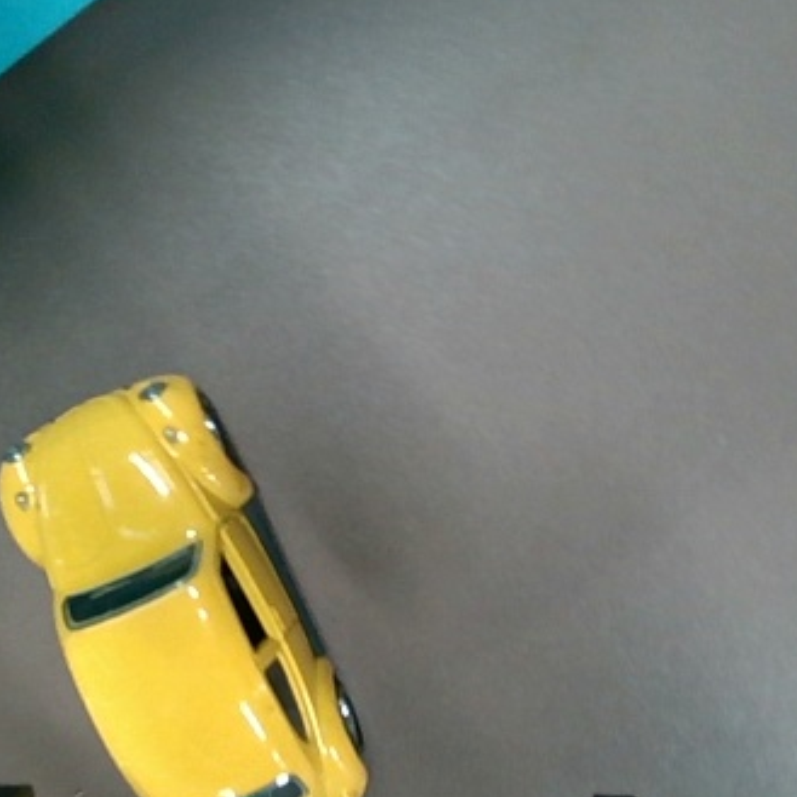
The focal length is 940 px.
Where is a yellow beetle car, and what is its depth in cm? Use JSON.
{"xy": [216, 701], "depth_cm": 18.3}
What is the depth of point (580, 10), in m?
0.190
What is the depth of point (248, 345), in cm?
20.4
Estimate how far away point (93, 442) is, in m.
0.192
